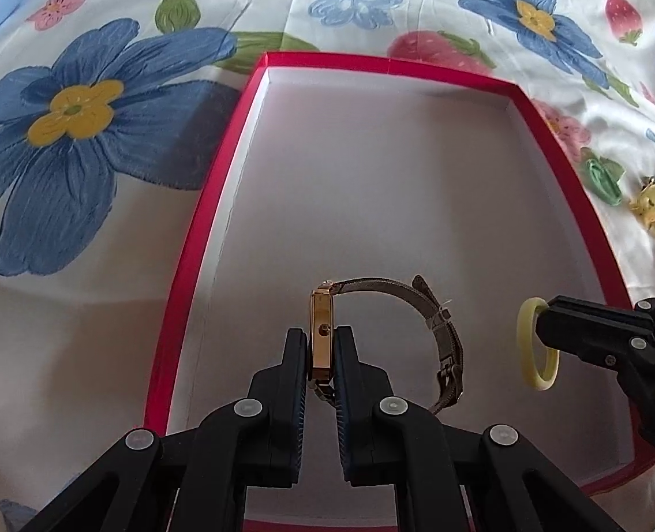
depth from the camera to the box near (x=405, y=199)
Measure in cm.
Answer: 19.6
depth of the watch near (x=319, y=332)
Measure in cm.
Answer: 11.7
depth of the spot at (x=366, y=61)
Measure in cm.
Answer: 24.3
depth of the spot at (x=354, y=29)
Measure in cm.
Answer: 31.1
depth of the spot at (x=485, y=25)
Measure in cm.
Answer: 34.1
